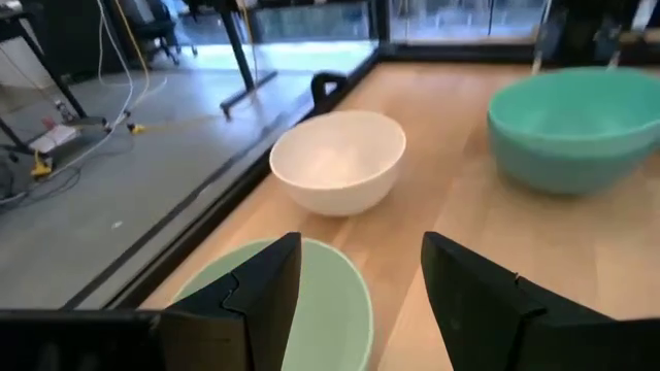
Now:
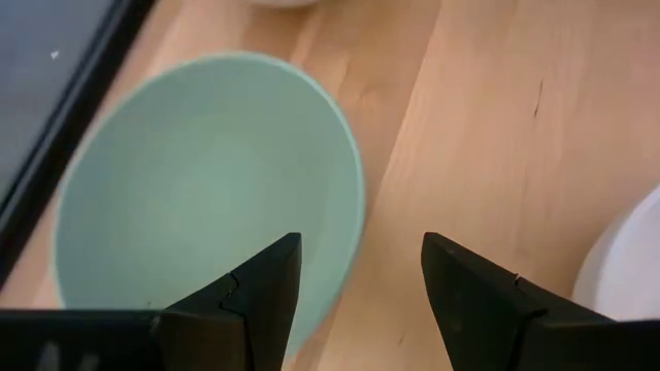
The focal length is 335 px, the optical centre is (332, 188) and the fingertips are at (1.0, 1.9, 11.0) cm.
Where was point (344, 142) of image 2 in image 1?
[361, 294]
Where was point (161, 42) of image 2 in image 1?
[237, 230]
